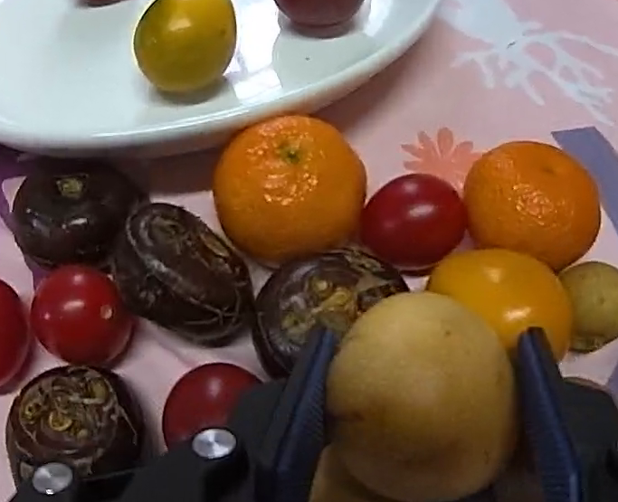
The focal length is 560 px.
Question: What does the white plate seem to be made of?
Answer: It seems to be made of glossy ceramic or a similar smooth material.

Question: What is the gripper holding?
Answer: A round, tan fruit or vegetable

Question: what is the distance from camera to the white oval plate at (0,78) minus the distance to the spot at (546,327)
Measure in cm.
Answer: ~8.2 cm

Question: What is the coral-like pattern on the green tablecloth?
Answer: The tablecloth is pink, not green; the coral-like pattern is white.

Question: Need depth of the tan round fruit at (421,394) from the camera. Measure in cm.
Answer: ~9.6 cm

